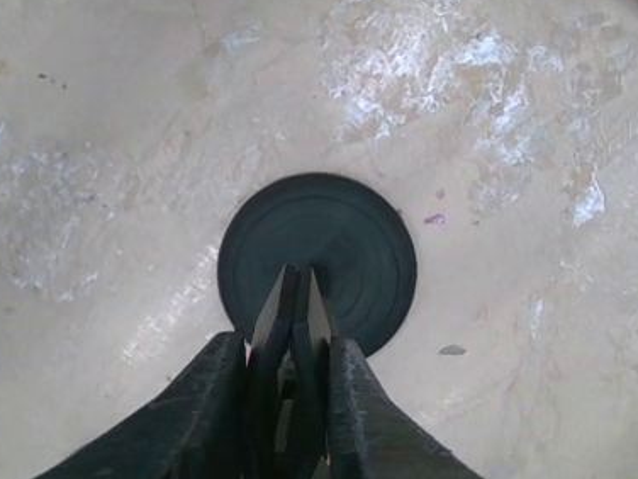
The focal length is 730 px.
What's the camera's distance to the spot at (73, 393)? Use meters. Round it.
Its depth is about 0.43 m.

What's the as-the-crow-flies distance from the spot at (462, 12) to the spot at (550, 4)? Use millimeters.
roughly 47 mm

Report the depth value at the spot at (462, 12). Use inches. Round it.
Roughly 15 in.

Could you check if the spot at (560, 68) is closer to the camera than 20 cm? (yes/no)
No

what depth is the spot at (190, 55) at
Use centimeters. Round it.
The camera is 40 cm from the spot at (190, 55).

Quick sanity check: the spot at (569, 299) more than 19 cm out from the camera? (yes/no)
Yes

